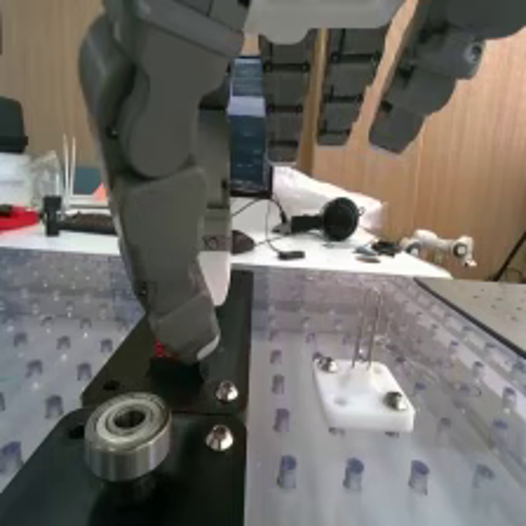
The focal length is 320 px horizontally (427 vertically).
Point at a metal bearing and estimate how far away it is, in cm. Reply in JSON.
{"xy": [127, 437], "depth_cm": 8.9}
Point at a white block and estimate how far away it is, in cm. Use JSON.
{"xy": [351, 398], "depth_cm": 14.4}
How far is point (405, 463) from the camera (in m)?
0.123
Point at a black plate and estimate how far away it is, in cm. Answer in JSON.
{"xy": [238, 334], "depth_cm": 18.9}
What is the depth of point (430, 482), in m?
0.116
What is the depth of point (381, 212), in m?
1.125
